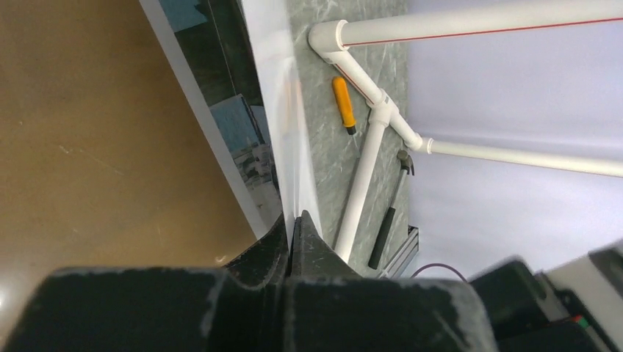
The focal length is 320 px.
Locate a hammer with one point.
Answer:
(389, 213)

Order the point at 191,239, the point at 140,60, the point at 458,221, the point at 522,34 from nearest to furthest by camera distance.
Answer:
the point at 140,60, the point at 191,239, the point at 522,34, the point at 458,221

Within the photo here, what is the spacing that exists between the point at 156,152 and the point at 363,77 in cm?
29.7

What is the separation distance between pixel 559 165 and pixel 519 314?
507 millimetres

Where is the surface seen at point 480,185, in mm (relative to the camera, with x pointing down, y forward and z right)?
(17, 673, 362)

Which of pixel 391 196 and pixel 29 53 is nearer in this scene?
pixel 29 53

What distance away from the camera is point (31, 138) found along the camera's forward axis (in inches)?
7.70

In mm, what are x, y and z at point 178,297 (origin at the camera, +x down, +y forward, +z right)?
(12, 33, -14)

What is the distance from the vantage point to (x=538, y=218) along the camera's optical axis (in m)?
0.627

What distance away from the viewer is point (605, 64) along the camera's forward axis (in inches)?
19.10

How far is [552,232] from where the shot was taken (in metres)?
0.622

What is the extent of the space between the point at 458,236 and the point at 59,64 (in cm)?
78.4

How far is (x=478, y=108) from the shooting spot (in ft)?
2.034

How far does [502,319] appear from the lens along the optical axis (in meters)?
0.167

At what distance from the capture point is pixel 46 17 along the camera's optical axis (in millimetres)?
193

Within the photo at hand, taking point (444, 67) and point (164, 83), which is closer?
point (164, 83)

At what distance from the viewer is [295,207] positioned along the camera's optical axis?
0.134 metres

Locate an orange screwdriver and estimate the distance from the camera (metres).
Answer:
[342,105], 0.444 metres

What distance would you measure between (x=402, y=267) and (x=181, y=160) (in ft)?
2.133
